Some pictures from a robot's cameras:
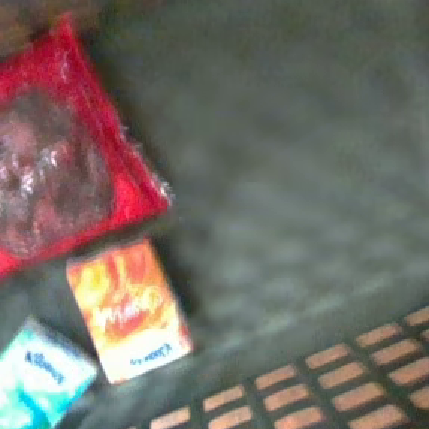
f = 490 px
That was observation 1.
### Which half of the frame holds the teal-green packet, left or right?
left

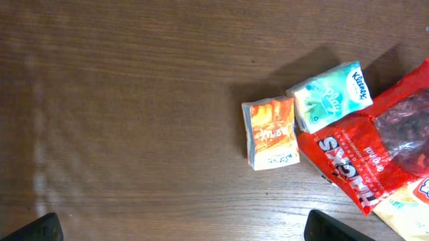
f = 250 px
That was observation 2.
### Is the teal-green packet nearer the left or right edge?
right

